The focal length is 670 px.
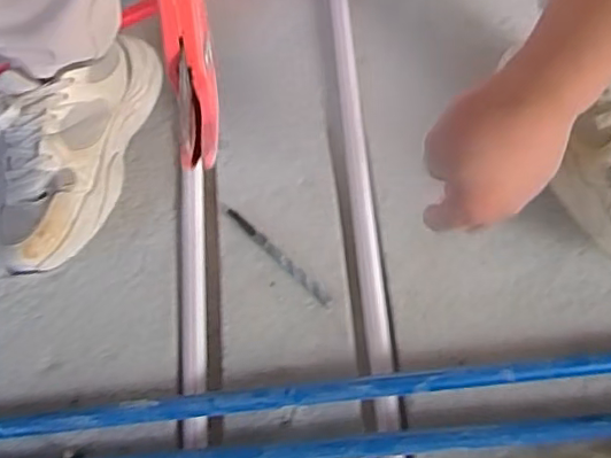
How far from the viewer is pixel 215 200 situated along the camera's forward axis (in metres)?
0.69

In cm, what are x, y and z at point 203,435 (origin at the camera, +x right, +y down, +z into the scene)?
(-9.0, 18.3, 59.1)

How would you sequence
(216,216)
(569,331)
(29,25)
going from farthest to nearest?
(216,216) > (569,331) > (29,25)

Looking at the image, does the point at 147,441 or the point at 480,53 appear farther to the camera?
the point at 480,53

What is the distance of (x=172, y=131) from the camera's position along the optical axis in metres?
0.73

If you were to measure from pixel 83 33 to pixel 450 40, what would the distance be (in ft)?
1.37

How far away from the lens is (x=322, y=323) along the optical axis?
63.3 cm

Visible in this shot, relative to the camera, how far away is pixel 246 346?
24.60 inches

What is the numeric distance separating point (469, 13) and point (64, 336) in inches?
22.86

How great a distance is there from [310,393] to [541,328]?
8.71 inches

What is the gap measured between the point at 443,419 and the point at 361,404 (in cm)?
7.4

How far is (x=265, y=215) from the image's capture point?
0.68m

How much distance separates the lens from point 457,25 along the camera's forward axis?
792 millimetres

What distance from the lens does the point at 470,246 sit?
2.172 ft

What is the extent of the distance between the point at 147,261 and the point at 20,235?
124mm

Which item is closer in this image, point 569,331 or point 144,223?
point 569,331

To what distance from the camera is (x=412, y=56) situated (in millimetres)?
769

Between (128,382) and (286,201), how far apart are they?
0.769 ft

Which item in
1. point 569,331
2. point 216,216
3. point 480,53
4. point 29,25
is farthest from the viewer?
point 480,53

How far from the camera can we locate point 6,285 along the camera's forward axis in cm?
65.8

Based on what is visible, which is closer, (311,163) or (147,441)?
(147,441)

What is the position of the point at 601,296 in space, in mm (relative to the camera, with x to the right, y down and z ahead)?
(279, 64, 627)

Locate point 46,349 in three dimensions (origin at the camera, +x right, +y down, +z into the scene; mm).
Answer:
(-244, 114, 631)
